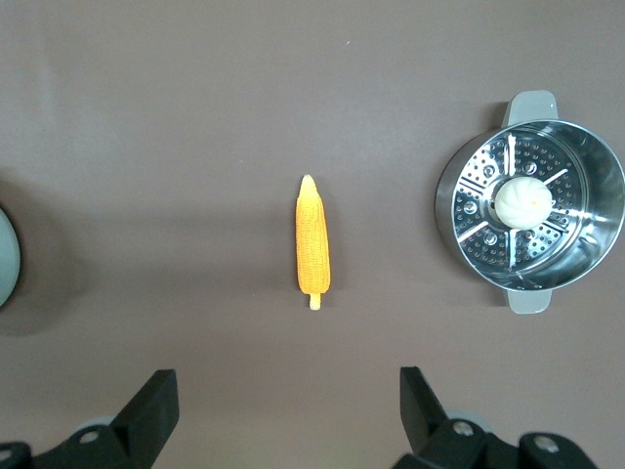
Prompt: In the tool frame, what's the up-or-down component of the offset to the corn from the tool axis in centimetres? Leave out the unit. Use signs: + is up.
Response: 1.6

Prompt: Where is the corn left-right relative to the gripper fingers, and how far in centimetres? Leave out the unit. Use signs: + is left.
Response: -0.9

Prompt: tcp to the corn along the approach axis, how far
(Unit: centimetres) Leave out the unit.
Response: 40.2

